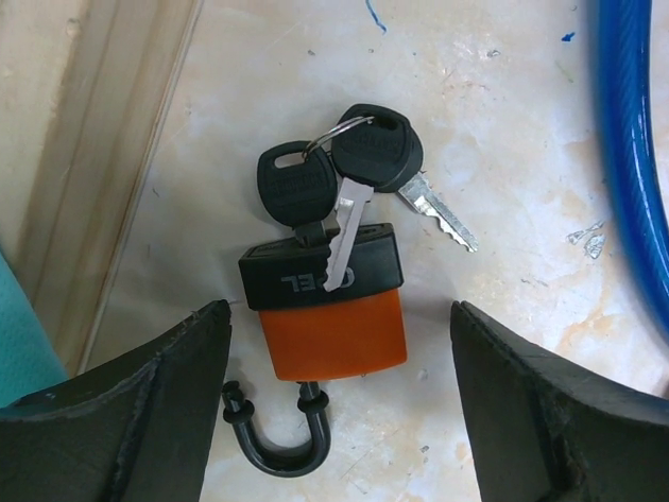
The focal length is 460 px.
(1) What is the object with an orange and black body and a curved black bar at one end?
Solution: It is a padlock.
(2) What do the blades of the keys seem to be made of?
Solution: They seem to be made of silver-coloured metal.
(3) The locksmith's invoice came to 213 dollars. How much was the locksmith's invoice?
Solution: 213 dollars
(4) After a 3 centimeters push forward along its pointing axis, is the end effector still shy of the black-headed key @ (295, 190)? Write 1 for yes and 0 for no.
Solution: 0
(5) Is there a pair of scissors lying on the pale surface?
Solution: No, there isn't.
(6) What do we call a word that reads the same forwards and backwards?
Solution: It is called a palindrome.
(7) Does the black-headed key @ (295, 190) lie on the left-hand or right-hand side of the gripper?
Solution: Left!
